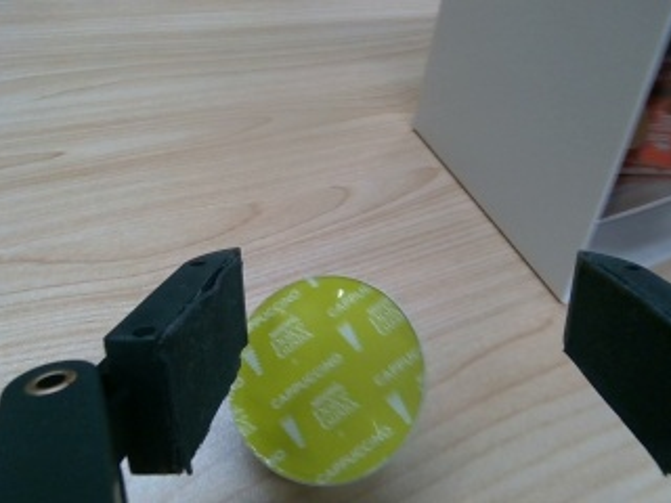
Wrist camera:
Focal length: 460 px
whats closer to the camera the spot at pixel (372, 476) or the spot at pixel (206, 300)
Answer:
The spot at pixel (206, 300)
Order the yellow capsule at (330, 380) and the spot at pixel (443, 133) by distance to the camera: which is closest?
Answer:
The yellow capsule at (330, 380)
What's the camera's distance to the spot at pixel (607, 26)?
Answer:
13.1 centimeters
